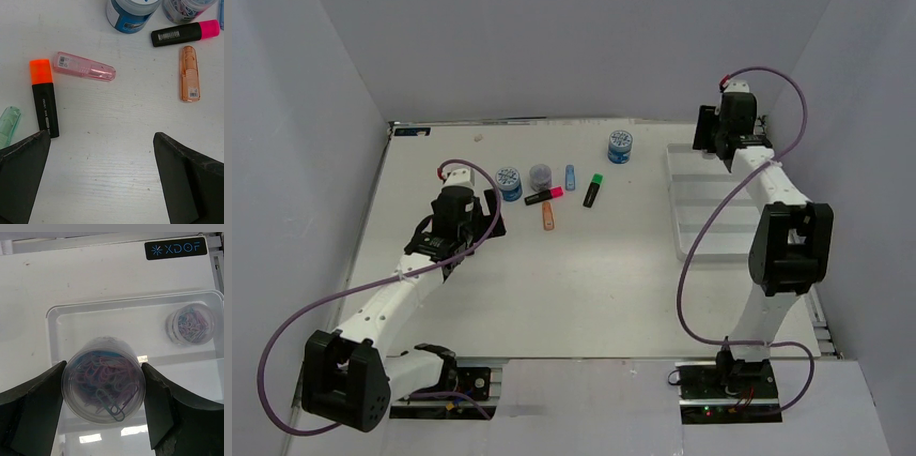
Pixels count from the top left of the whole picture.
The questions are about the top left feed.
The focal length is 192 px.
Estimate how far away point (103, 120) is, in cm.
27.3
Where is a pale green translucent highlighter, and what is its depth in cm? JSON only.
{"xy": [1, 129], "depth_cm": 24.2}
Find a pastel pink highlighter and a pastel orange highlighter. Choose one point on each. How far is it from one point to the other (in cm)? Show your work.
Pastel pink highlighter: pixel (84, 66), depth ≈ 25.9 cm
Pastel orange highlighter: pixel (189, 74), depth ≈ 28.2 cm
Gap in the image plane ≈ 15.3 cm
Depth gap = 28.2 - 25.9 = 2.3 cm
Total distance = sqrt(gap in the image plane^2 + depth gap^2) = sqrt(15.3^2 + 2.3^2) = 15.5 cm
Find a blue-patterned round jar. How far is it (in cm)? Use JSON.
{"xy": [128, 12], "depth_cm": 23.0}
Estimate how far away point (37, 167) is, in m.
0.126
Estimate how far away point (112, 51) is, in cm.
27.8
